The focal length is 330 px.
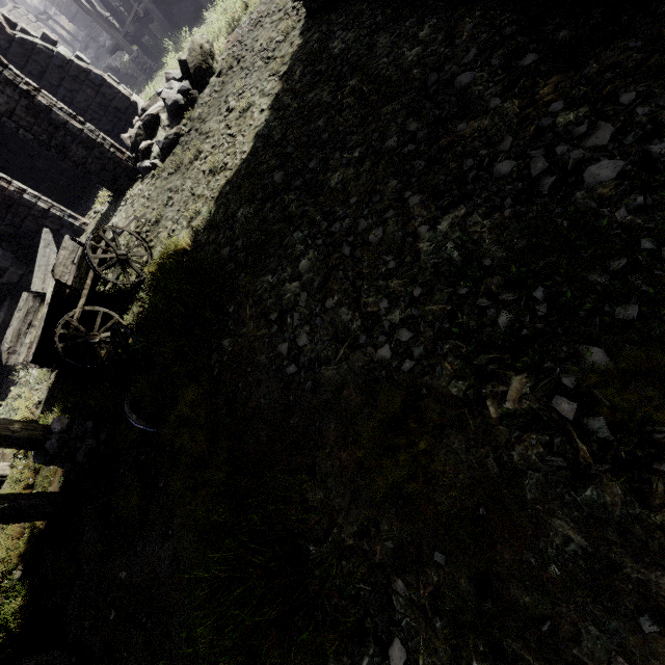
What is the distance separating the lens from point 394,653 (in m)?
2.28

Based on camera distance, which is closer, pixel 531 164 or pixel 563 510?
pixel 563 510

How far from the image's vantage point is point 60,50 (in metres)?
10.1

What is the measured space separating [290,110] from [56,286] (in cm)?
541

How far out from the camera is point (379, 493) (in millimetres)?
2771

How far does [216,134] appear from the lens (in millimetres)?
8047

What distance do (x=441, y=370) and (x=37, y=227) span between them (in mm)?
13481

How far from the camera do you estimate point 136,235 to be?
704cm

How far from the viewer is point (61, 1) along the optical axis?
35.9 m

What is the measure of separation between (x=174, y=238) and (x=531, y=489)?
7.43m

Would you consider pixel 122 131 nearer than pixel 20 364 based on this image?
No

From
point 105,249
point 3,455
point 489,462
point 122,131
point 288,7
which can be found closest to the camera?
point 489,462

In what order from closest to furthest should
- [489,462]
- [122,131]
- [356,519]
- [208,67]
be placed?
[489,462], [356,519], [208,67], [122,131]

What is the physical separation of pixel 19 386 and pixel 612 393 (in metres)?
12.4

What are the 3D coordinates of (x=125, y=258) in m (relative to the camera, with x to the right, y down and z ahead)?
(-4.23, -1.52, 6.79)

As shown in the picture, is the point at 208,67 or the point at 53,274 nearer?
the point at 53,274

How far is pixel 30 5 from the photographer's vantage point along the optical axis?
74188 millimetres

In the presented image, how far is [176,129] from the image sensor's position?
367 inches

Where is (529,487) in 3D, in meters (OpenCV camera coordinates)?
(1.31, 1.03, 2.21)

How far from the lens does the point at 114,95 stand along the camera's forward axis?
36.4ft

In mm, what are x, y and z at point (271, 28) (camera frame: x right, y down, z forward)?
(-1654, -8269, 9047)

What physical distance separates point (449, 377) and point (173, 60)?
60.4ft

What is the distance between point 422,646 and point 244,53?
41.4 ft
